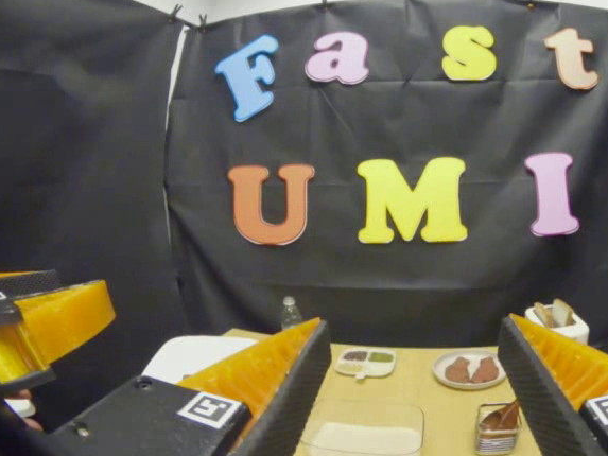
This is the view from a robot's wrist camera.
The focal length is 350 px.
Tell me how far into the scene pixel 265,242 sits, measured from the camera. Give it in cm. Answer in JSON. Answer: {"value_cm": 121.9}
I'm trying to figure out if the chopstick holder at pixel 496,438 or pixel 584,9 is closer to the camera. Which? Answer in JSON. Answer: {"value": "chopstick holder at pixel 496,438"}
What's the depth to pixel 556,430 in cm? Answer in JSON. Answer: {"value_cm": 6.1}
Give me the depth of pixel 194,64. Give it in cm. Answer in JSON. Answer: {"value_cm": 124.2}
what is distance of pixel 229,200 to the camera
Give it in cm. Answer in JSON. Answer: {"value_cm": 126.9}
